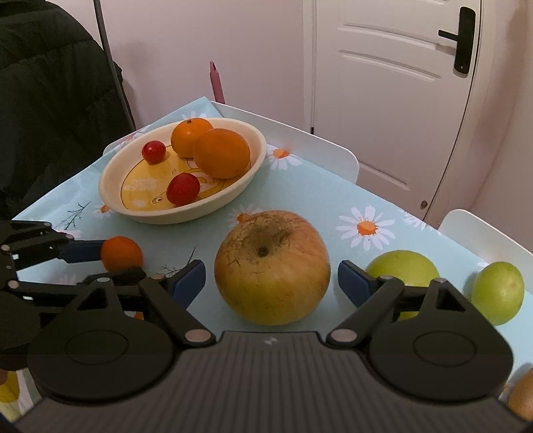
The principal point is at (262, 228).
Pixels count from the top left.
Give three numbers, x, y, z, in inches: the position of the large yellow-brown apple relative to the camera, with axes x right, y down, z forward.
0.1, 1.2, 4.6
